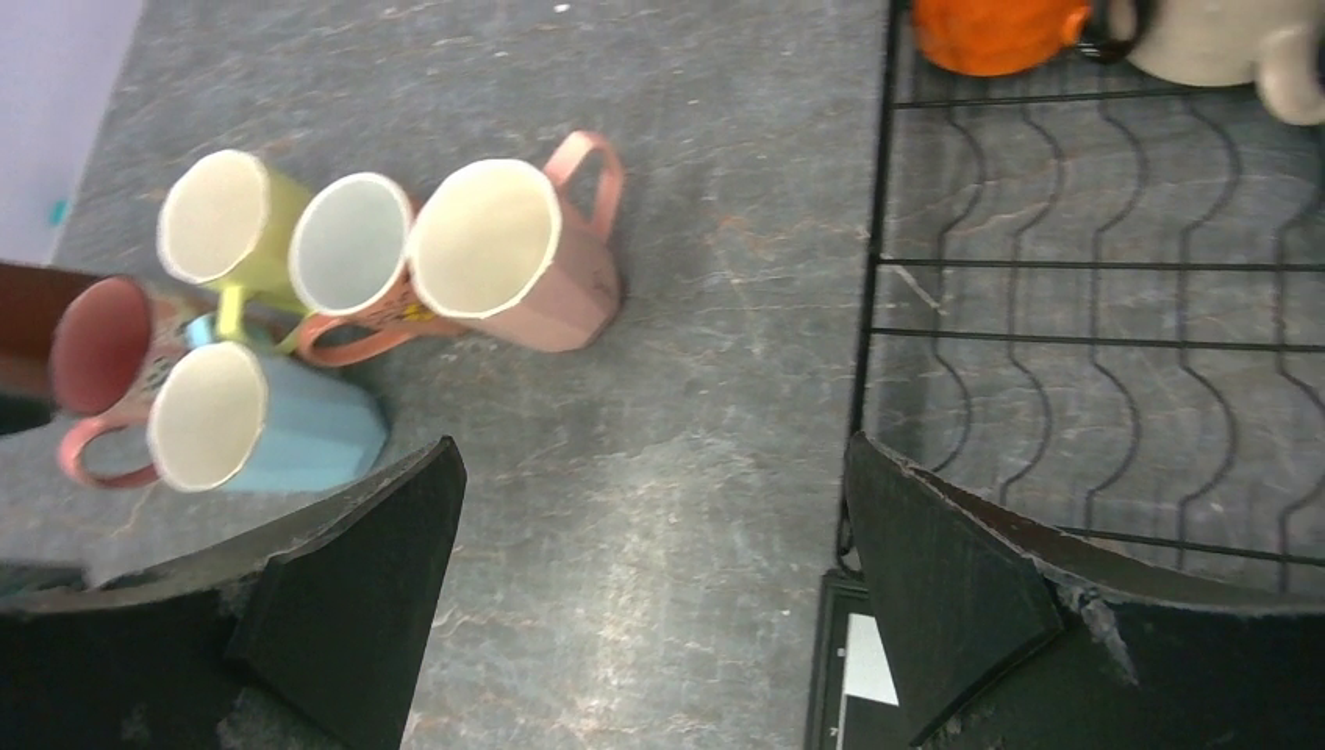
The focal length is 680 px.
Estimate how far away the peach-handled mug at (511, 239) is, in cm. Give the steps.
Physical size ≈ 10.3 cm
Endpoints: (408, 237), (607, 242)
Size in the image = √((607 - 408)² + (242 - 237)²) = 199 px
Depth = focal length × physical size / size in the image = 680 × 10.3 / 199 = 35.2 cm
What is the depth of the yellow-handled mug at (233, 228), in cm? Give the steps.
Physical size ≈ 11.1 cm
Endpoints: (231, 339), (236, 150)
Size in the image = √((236 - 231)² + (339 - 150)²) = 189 px
Depth = focal length × physical size / size in the image = 680 × 11.1 / 189 = 39.9 cm
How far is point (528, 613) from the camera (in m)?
0.403
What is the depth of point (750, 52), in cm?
42.8
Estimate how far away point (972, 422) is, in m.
0.346
